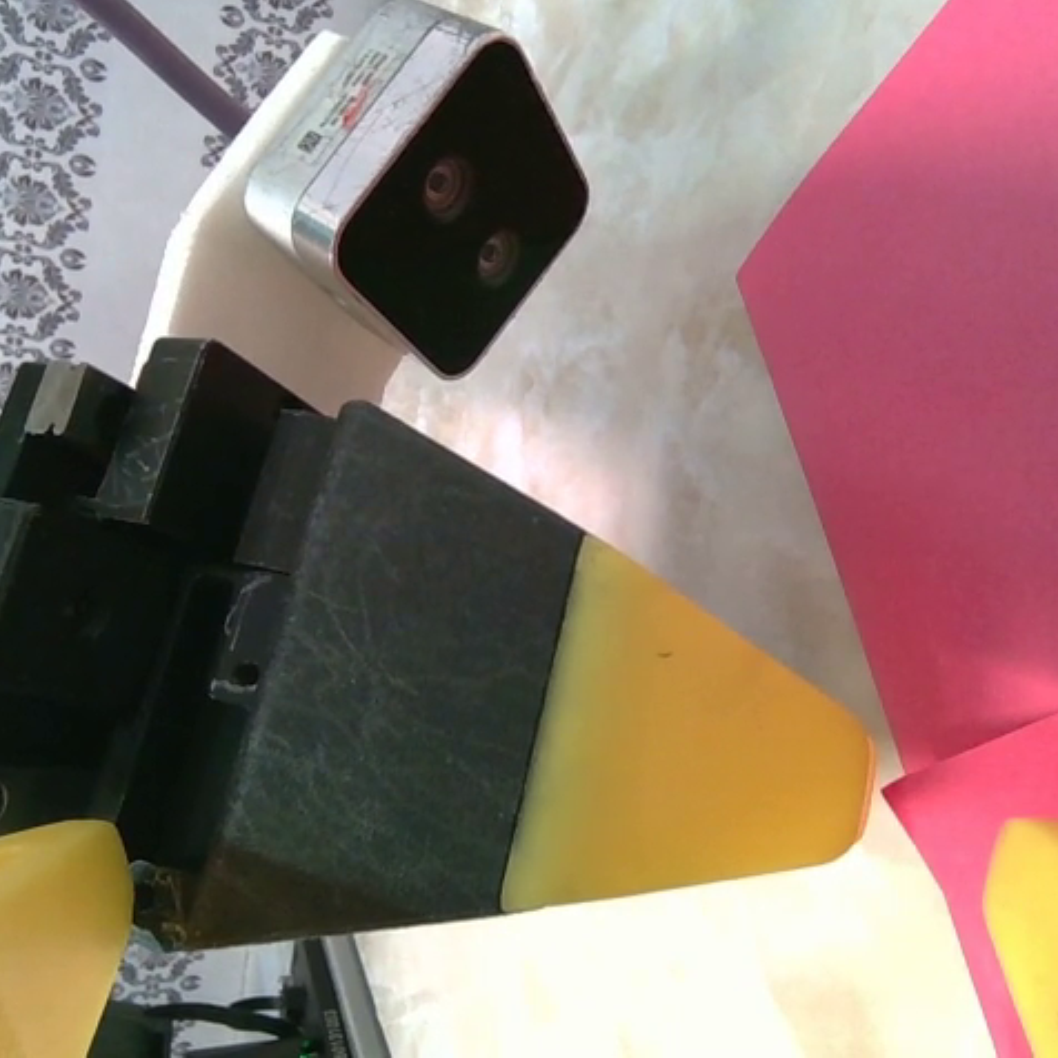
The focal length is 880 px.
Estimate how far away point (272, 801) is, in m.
0.080
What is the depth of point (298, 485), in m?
0.095
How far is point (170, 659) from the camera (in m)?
0.093
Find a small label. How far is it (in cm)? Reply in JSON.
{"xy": [343, 92], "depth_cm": 11.3}
